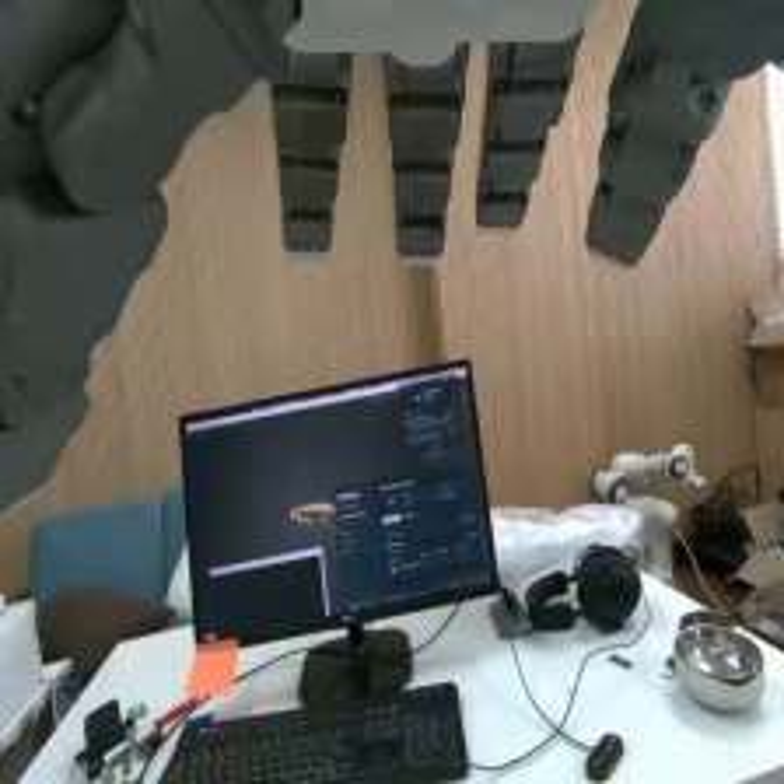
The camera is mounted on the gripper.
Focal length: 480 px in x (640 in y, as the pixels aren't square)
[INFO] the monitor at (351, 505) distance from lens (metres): 0.877
